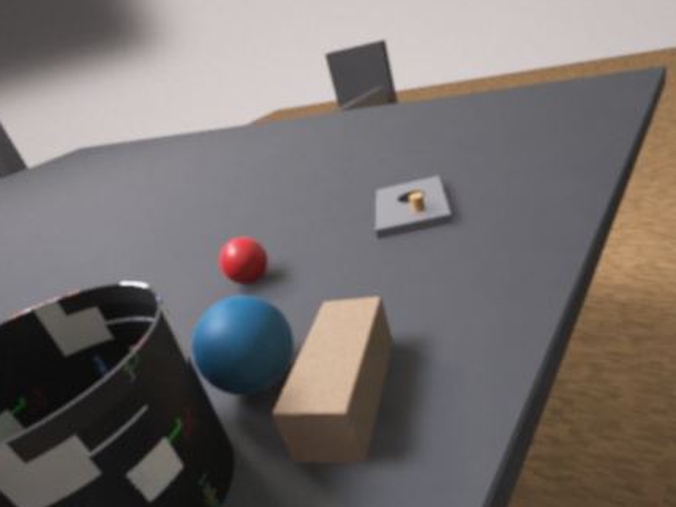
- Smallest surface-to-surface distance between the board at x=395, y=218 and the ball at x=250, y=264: 104 millimeters
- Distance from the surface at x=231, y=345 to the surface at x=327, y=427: 79 millimeters
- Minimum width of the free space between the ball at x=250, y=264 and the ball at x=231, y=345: 101 millimeters
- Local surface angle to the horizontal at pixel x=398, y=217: 2°
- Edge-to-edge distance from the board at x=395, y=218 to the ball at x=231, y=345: 166 millimeters
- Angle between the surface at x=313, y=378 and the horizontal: 0°
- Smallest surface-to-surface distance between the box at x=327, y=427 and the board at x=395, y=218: 157 millimeters
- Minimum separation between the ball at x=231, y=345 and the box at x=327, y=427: 16 millimeters
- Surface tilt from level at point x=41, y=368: 87°
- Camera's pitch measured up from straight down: 65°
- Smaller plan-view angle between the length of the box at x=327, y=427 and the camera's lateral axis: 76°
